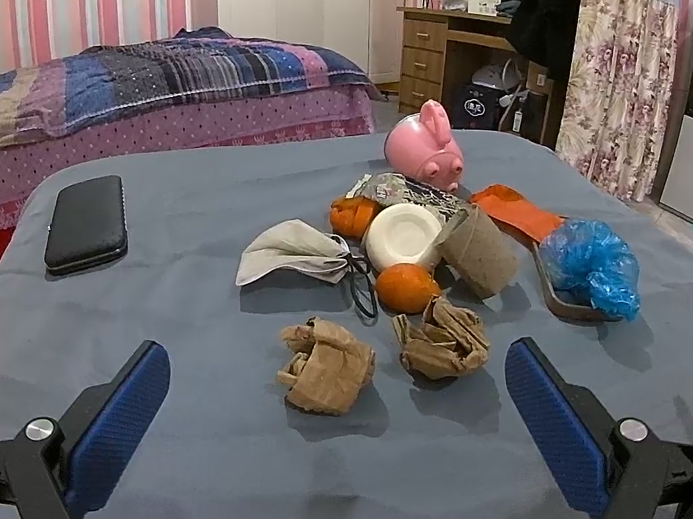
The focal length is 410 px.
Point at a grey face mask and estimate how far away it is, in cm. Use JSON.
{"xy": [292, 254], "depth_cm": 31.3}
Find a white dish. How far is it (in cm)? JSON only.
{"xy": [404, 236], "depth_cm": 31.1}
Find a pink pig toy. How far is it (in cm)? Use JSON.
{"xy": [429, 147], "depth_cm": 40.6}
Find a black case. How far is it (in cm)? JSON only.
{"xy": [88, 224], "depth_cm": 33.9}
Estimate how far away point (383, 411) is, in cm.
20.9
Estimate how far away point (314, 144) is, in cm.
54.0
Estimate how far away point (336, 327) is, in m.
0.218
